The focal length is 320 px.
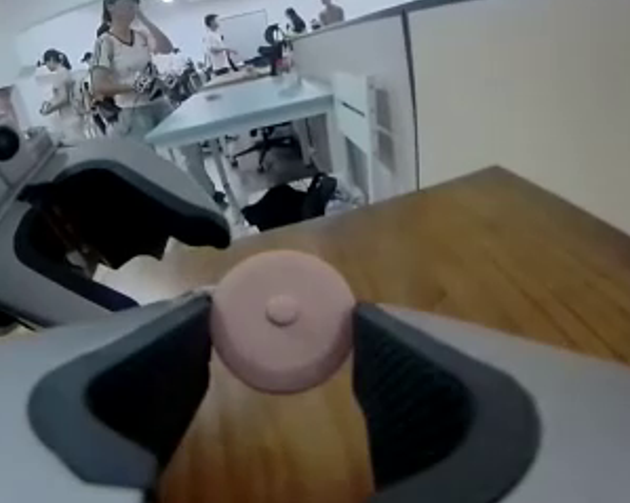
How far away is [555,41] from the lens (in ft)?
0.858

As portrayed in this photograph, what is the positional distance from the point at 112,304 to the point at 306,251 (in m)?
0.284

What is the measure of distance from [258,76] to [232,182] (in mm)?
851

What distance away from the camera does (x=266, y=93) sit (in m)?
1.338

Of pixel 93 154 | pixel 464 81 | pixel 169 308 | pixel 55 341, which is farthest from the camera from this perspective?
pixel 464 81

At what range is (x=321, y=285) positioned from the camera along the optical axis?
0.128 meters

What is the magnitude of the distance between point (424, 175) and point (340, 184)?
0.327 metres

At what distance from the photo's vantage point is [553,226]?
32.4 cm

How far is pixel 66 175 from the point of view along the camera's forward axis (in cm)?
13.3

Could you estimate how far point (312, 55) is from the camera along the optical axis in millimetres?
1376

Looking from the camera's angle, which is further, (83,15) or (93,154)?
(83,15)

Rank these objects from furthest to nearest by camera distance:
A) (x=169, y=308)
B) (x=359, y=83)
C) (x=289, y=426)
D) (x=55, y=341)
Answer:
(x=359, y=83) > (x=289, y=426) > (x=169, y=308) > (x=55, y=341)

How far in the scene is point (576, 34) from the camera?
9.19 inches

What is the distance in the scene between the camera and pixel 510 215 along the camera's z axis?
357mm

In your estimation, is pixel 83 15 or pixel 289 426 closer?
pixel 289 426

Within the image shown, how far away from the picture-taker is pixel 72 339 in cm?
7.1

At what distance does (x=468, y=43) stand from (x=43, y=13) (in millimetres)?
4519

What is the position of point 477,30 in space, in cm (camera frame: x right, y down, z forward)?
(25.4, -30.8, 36.7)

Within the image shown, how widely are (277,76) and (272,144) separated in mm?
811

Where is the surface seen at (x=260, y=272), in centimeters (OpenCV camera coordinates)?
(-2.1, 0.9, 12.6)

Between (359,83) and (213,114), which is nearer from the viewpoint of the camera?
(359,83)

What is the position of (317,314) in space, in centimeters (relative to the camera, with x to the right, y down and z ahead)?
(0.1, 2.4, 12.5)

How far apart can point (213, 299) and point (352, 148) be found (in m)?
1.119
